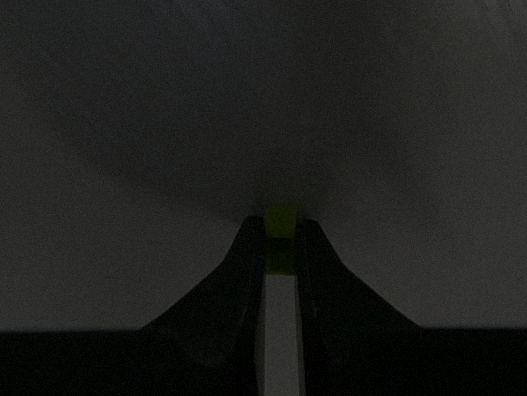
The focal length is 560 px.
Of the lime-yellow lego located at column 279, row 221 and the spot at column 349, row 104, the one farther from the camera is the lime-yellow lego located at column 279, row 221.
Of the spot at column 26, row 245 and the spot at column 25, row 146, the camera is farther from the spot at column 26, row 245.
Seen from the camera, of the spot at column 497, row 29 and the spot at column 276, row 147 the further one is the spot at column 276, row 147.
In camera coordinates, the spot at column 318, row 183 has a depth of 13.8 centimetres.
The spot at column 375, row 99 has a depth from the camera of 11.9 centimetres.
